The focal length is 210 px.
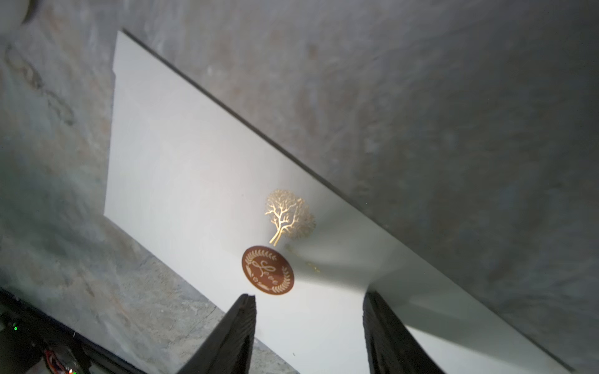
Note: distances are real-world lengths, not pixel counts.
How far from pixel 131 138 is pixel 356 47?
0.114 meters

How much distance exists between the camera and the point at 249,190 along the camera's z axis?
3.82 inches

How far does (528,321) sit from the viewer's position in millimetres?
81

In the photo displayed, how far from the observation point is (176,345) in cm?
17.6

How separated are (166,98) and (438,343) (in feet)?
0.529

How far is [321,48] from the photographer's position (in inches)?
2.69

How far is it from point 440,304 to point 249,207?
0.093 metres

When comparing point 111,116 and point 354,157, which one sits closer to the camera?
point 354,157

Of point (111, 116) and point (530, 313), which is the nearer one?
point (530, 313)

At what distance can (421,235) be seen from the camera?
8.1cm

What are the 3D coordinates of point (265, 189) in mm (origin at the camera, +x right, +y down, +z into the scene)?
(-18, 2, 94)

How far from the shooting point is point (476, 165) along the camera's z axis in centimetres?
6.7

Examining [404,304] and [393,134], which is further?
[404,304]

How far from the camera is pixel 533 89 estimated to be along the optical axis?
0.057m

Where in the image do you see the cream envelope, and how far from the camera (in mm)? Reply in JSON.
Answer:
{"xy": [194, 194], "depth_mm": 108}

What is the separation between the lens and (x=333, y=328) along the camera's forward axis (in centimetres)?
11.3

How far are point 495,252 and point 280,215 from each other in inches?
3.26

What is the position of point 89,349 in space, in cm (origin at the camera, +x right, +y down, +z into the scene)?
(-26.1, 18.5, 25.3)
